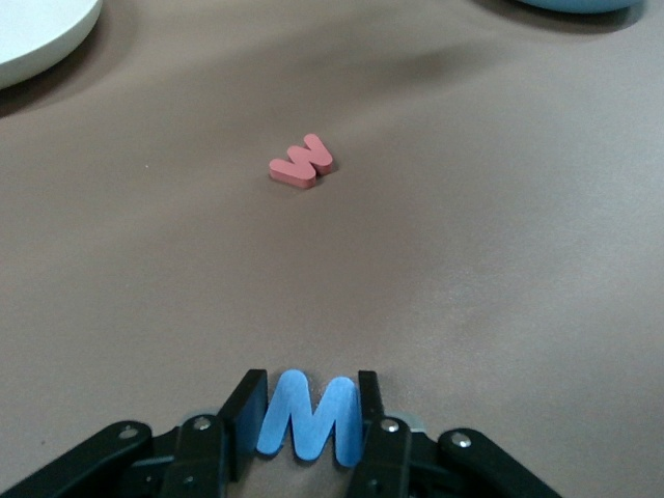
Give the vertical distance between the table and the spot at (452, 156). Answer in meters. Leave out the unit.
0.000
